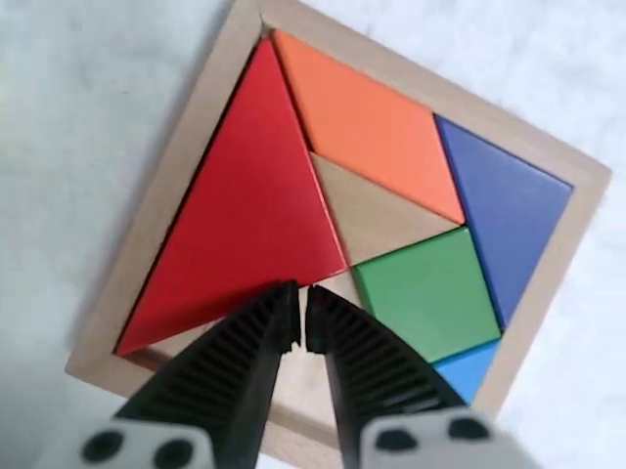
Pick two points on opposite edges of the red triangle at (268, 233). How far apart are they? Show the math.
Physical span ≈ 4.9 cm
Edges: (187, 195), (344, 269)
Apparent span = √((344 − 187)² + (269 − 195)²) = 174 px
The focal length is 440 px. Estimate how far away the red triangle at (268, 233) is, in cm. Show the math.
Distance from the camera = focal length × physical span / apparent span = 440 × 4.9 / 174 = 12.4 cm
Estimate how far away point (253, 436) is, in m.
0.095
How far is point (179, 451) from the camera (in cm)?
7.2
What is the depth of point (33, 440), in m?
0.132
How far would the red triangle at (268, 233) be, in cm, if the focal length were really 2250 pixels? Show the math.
Distance from the camera = focal length × physical span / apparent span = 2250 × 4.9 / 174 = 63.4 cm
